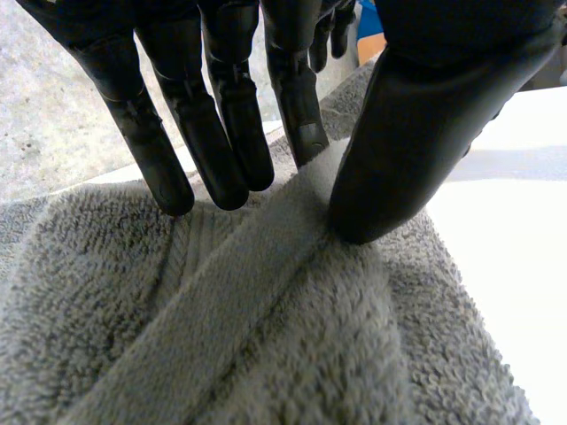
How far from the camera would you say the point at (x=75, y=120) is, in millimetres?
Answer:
563mm
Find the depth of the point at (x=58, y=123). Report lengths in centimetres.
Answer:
54.6cm
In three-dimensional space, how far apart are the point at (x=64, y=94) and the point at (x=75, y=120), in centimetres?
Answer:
4.2cm
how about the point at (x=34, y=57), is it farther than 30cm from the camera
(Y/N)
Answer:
Y
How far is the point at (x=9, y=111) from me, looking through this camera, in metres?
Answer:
0.499m
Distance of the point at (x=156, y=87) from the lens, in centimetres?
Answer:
65.9cm
